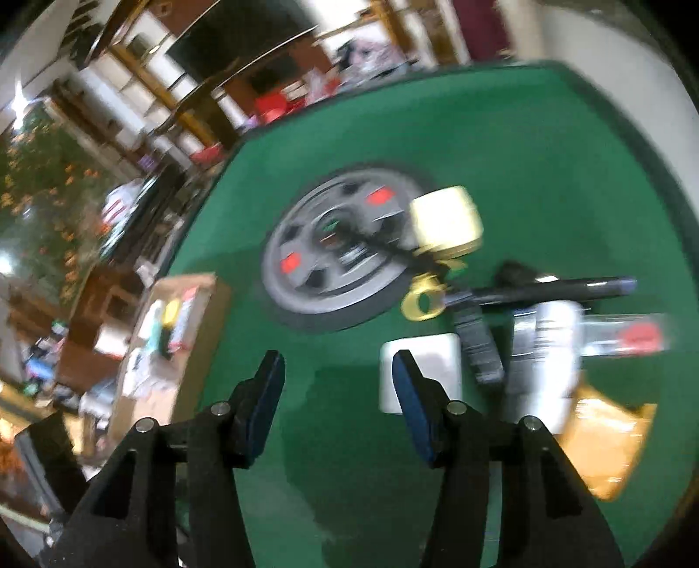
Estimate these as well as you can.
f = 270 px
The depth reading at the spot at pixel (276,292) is 29 cm.
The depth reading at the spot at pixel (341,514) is 15 cm.
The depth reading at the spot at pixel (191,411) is 27 cm.
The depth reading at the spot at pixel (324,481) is 17 cm.
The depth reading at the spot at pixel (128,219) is 130 cm.
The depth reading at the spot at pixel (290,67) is 158 cm.
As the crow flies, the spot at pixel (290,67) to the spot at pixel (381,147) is 205 cm.
